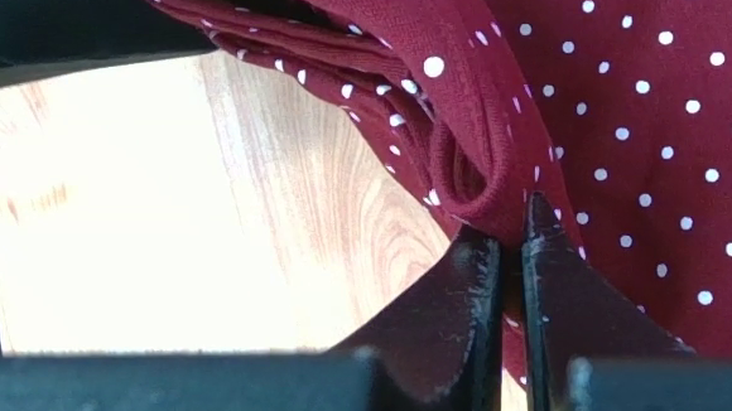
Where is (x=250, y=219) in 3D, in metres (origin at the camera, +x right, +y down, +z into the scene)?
(-0.034, 0.004, 0.267)

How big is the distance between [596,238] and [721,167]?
35mm

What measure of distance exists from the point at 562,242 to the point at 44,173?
0.836 ft

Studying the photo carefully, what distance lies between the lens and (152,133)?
0.295 metres

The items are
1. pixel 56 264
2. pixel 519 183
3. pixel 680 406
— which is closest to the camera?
pixel 680 406

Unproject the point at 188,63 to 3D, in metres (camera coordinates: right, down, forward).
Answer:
(-0.059, -0.049, 0.288)

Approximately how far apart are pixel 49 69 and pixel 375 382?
0.692 ft

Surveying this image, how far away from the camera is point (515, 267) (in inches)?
4.58

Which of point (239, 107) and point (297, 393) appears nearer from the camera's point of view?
point (297, 393)

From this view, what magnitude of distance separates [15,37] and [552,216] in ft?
0.499

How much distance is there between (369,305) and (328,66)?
7.6 centimetres

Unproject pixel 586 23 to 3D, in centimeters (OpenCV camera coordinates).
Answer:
(5.7, -4.7, 20.1)

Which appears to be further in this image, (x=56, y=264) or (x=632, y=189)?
(x=56, y=264)

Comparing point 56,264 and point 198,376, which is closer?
point 198,376

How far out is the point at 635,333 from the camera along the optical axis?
0.271 feet

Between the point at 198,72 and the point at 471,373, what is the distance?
0.751ft

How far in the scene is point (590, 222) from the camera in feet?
0.648

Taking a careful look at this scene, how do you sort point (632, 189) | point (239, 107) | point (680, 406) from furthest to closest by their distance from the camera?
1. point (239, 107)
2. point (632, 189)
3. point (680, 406)

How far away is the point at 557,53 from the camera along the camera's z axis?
0.205 metres

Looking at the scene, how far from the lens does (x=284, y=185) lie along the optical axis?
260 mm

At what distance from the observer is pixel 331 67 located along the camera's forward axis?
7.64 inches

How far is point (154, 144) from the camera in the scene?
11.58 inches

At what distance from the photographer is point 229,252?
0.271m
